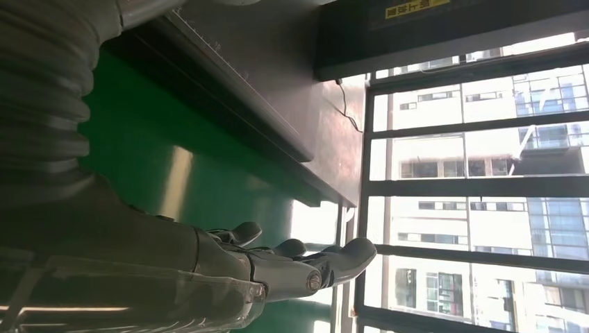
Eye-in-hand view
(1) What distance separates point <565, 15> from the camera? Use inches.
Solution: 13.3 inches
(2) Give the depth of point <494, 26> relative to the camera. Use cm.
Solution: 36.8 centimeters
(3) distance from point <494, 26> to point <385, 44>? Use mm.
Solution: 134 millimeters
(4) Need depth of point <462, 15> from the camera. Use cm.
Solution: 39.1 centimeters
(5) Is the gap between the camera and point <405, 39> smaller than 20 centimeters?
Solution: nope
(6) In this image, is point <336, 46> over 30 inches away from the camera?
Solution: nope
